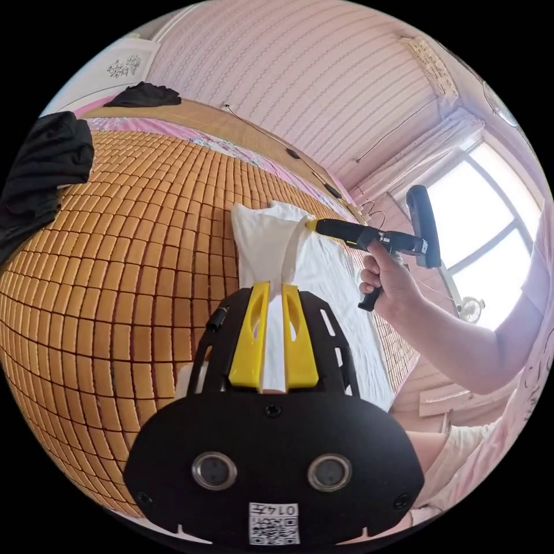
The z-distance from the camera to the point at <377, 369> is 0.38 m.
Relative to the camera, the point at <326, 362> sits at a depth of 0.07 m.
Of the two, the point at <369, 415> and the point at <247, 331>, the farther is the point at <247, 331>.
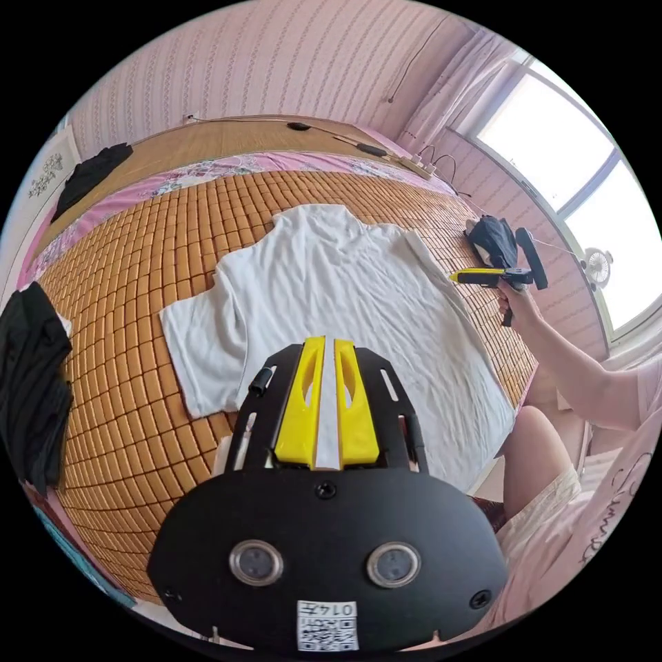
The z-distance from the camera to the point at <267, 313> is 0.26 m.
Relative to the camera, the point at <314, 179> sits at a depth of 0.43 m.
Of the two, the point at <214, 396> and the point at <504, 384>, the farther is the point at <504, 384>.
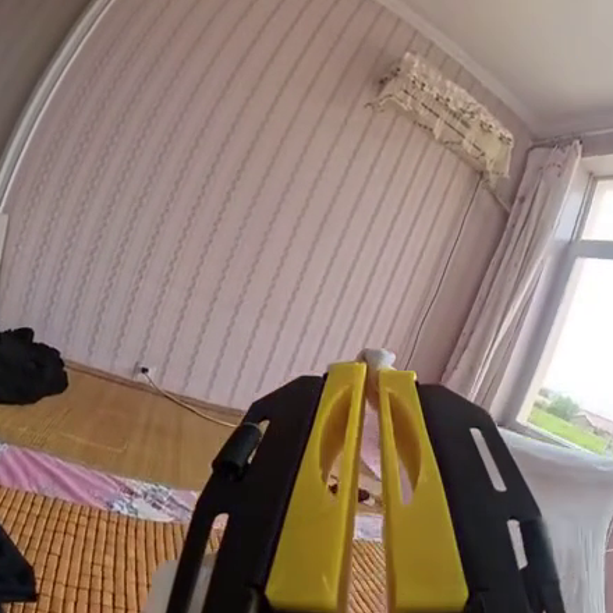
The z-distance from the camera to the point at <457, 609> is 0.05 m.
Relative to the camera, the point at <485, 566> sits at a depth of 0.05 m.
